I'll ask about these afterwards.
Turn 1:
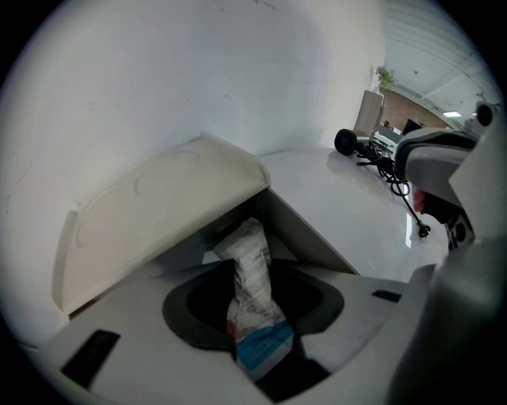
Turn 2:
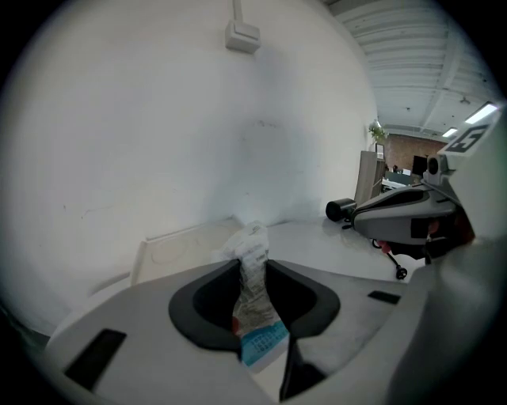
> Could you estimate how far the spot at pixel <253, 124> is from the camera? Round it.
11 inches.
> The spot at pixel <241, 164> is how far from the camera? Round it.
It's 12 inches away.
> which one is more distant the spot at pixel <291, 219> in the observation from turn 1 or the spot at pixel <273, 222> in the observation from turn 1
The spot at pixel <273, 222> in the observation from turn 1, I'd say.
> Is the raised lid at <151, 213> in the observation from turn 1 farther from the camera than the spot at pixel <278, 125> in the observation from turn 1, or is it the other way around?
The spot at pixel <278, 125> in the observation from turn 1, I'd say.
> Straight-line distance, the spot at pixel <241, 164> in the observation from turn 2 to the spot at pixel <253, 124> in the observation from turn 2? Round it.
Approximately 4 inches.
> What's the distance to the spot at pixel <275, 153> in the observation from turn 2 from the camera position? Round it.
13 inches, roughly.
